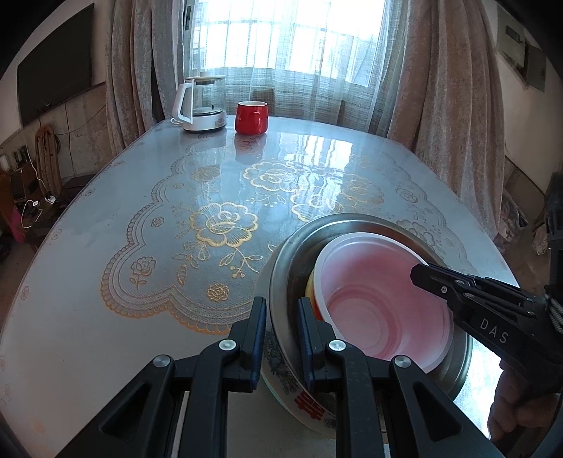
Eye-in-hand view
**Question:** Would you say the pink plastic bowl at 380,282 sits under 300 millimeters away from the camera?
**Answer:** yes

**Question:** Would you say the ceramic plate at 281,380 sits under 200 millimeters away from the camera?
**Answer:** yes

**Question:** Would you say the steel bowl at 281,282 sits under 68 millimeters away from the camera?
**Answer:** no

**Question:** Would you say the spot at 212,190 sits under 200 millimeters away from the camera?
**Answer:** no

